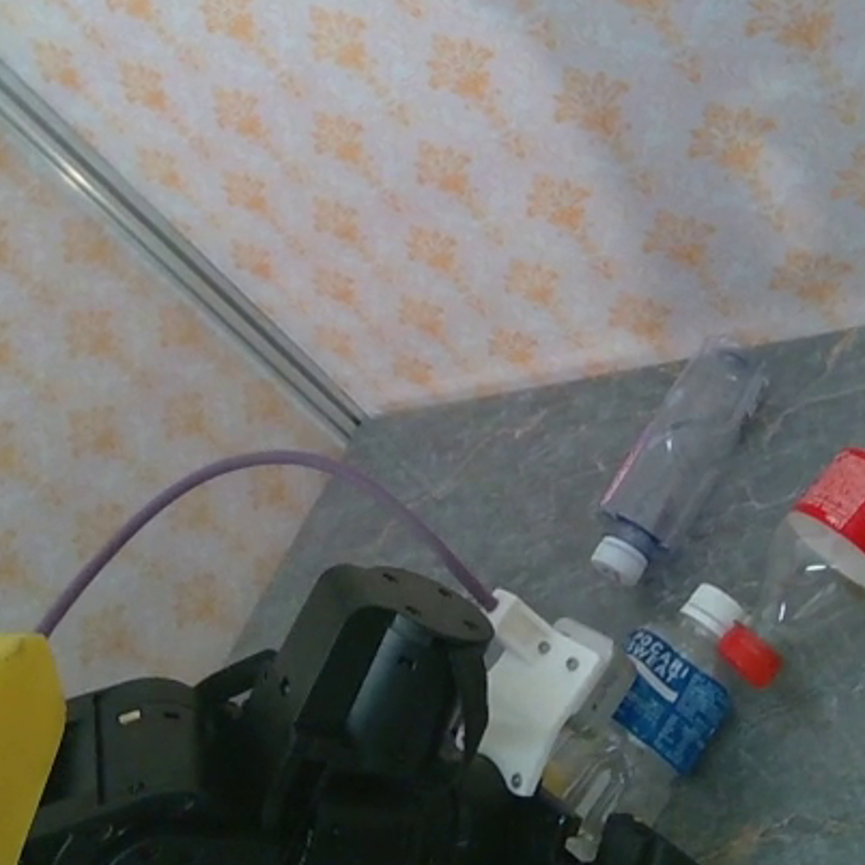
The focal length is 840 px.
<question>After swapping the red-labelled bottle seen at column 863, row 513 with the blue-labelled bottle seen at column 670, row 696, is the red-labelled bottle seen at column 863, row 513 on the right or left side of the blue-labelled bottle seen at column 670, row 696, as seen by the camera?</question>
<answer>left</answer>
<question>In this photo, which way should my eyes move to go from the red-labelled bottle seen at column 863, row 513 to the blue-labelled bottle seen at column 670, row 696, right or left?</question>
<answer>left</answer>
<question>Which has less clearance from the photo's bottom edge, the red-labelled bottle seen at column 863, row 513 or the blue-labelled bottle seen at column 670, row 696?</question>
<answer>the blue-labelled bottle</answer>
